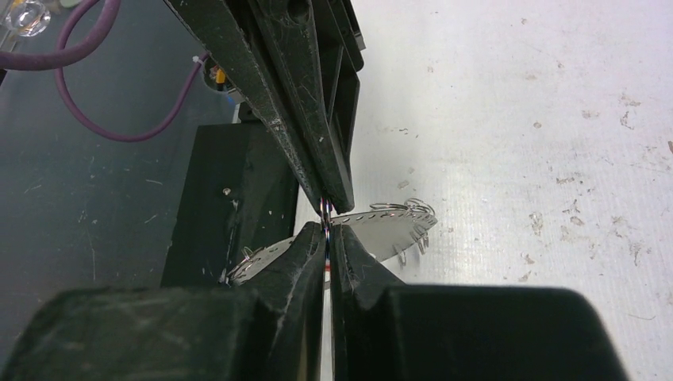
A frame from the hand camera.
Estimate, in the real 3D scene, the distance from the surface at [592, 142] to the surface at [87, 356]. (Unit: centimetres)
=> approximately 39.9 cm
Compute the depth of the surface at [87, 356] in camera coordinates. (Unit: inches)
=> approximately 1.2 in
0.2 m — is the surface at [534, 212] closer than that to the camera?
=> no
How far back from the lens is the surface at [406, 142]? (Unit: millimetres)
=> approximately 360 mm
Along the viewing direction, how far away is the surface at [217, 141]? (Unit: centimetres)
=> approximately 40.7 cm
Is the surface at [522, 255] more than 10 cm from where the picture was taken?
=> yes
